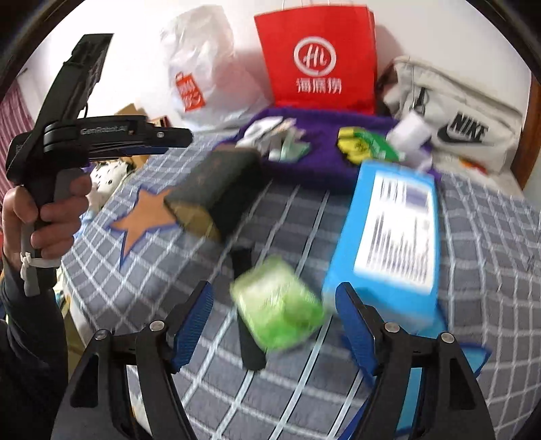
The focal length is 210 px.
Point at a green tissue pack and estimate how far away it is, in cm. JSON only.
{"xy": [280, 312], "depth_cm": 15.9}
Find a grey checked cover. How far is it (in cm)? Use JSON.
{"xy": [308, 391], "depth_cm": 13.1}
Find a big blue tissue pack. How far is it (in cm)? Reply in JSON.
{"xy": [387, 249], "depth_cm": 13.9}
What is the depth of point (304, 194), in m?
0.272
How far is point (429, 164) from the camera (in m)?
0.207
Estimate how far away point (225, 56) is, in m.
0.317
